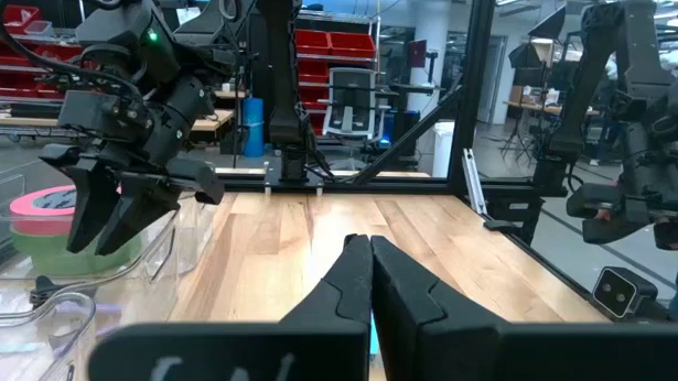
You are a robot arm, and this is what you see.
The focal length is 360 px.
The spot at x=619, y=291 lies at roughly 39.3 centimeters from the camera.
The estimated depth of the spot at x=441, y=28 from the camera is 383.9 centimeters.
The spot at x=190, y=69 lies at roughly 39.8 centimeters from the camera.
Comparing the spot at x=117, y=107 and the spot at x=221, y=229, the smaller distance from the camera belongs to the spot at x=117, y=107.
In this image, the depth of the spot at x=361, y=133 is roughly 352.1 centimeters.
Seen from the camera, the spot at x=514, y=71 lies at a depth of 471.0 centimeters.
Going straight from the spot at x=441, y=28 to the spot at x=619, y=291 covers 399.8 centimeters.
